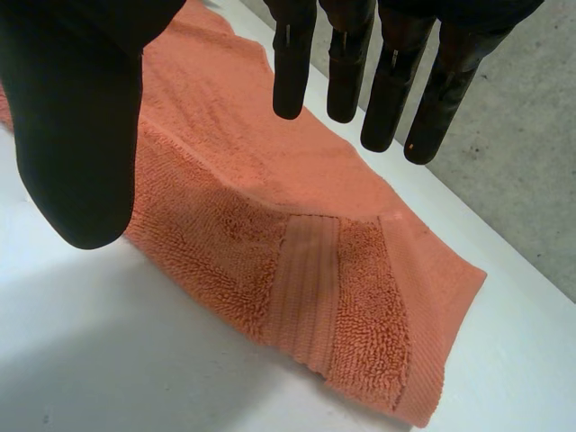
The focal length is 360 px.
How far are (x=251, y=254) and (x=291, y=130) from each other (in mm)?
205

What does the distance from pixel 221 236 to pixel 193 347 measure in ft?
0.201

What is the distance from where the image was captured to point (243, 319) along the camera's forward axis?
153mm

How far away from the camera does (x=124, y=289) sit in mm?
141

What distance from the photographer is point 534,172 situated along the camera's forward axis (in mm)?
552

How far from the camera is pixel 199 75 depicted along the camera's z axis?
1.073 feet

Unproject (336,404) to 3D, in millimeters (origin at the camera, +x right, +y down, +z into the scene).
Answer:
(23, 85, 156)

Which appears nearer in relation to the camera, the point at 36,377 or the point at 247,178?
the point at 36,377

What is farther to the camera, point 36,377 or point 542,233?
point 542,233

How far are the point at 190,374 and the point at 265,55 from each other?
43.0cm

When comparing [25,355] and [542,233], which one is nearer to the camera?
[25,355]

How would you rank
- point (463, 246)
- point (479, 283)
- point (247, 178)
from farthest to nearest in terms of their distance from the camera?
point (463, 246), point (479, 283), point (247, 178)

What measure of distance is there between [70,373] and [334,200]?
0.221 m

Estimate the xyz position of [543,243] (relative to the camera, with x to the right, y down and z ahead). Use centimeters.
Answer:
(41.2, 4.8, 56.0)

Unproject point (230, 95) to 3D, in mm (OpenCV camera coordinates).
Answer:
(-51, -110, 333)

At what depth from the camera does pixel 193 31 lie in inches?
14.99

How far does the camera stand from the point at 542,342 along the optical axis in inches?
13.42

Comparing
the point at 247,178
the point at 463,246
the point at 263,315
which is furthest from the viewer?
the point at 463,246

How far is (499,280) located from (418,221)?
134mm

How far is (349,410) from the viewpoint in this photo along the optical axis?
0.517 feet

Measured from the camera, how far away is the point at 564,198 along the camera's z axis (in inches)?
21.08

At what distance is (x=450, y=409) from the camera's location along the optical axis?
20.2 centimetres

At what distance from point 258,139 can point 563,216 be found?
514mm
